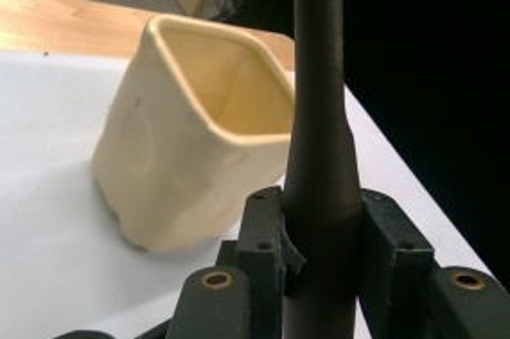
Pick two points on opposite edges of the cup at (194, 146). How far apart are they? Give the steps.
True size ≈ 13.5 cm
Endpoints: (157, 250), (237, 29)
Size in the image = √((237 - 157)² + (250 - 29)²) = 235 px
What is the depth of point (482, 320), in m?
0.061
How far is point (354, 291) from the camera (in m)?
0.097
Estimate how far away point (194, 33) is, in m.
0.204
